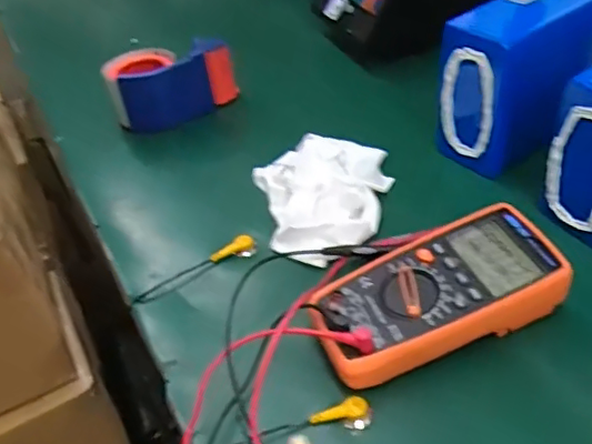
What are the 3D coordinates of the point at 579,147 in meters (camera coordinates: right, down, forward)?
(0.226, -0.060, 0.496)

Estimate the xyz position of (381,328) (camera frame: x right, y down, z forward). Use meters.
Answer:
(0.061, 0.076, 0.449)

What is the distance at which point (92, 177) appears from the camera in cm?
67.7

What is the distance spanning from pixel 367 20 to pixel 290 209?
0.327 meters

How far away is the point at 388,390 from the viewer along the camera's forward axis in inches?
18.08

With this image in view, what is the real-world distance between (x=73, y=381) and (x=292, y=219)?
31.4cm

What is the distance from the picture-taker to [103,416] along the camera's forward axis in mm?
711

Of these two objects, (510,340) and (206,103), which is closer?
(510,340)

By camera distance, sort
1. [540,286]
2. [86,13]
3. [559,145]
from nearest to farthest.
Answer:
[540,286]
[559,145]
[86,13]

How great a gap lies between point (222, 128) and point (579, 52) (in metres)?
0.392

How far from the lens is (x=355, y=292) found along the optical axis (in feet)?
1.562

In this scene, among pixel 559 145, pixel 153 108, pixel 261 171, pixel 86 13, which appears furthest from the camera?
pixel 86 13

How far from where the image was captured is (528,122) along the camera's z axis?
59.6 cm

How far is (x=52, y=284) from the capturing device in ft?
2.442

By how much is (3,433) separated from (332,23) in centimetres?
61.4

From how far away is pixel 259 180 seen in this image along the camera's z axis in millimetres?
639

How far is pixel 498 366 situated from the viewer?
0.465 meters

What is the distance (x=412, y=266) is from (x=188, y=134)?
367mm

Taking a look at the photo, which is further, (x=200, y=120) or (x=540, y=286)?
(x=200, y=120)

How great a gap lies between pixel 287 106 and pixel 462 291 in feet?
1.314

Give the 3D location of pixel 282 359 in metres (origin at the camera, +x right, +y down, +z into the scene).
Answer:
(-0.010, 0.104, 0.481)

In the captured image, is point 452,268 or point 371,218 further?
point 371,218

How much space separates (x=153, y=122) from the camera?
727 millimetres
